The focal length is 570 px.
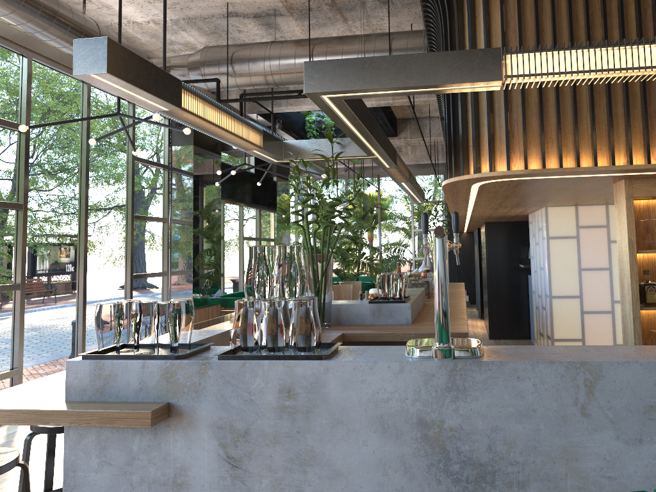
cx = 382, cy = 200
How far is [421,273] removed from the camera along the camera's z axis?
746cm

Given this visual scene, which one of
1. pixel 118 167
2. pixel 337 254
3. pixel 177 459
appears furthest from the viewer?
pixel 337 254

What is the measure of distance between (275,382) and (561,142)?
227 centimetres

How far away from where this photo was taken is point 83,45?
227cm

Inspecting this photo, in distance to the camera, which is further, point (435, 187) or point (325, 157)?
point (435, 187)

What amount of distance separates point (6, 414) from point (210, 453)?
29.5 inches

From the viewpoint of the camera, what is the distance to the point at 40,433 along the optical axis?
3.02 m

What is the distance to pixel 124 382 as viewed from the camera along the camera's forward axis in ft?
6.98

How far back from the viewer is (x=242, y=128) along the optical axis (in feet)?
11.9

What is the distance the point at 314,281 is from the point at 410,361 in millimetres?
2060

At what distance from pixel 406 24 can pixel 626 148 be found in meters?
4.43

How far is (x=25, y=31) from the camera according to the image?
15.8 feet

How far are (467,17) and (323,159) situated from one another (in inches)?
60.6

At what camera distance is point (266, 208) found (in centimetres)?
1272

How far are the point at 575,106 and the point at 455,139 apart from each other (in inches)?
31.3

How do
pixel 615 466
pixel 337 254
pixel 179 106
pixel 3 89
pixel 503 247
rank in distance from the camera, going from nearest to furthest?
pixel 615 466 < pixel 179 106 < pixel 3 89 < pixel 503 247 < pixel 337 254

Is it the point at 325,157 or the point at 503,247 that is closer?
the point at 325,157

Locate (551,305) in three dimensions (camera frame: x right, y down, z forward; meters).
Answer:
(1.86, 1.16, 6.26)

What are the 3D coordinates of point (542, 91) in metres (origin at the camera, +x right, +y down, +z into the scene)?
(1.00, -0.68, 3.56)

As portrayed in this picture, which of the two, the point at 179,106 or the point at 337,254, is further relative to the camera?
the point at 337,254

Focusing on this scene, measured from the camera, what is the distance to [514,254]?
9852 millimetres

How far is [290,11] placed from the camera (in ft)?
22.3

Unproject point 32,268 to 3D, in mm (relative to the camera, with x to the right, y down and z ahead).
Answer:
(-3692, 722, 6014)
